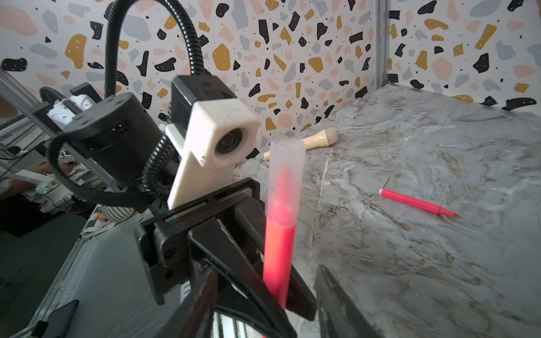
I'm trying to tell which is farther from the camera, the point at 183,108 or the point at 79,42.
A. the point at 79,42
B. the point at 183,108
A. the point at 79,42
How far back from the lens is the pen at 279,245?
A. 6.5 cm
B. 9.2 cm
B. 9.2 cm
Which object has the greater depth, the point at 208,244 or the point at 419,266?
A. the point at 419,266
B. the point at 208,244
A. the point at 419,266
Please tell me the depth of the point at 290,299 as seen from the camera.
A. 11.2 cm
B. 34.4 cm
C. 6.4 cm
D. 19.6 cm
A. 11.2 cm
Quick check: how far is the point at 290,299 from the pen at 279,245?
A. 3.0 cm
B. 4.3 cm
B. 4.3 cm
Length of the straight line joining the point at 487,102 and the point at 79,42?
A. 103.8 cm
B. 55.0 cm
A. 103.8 cm
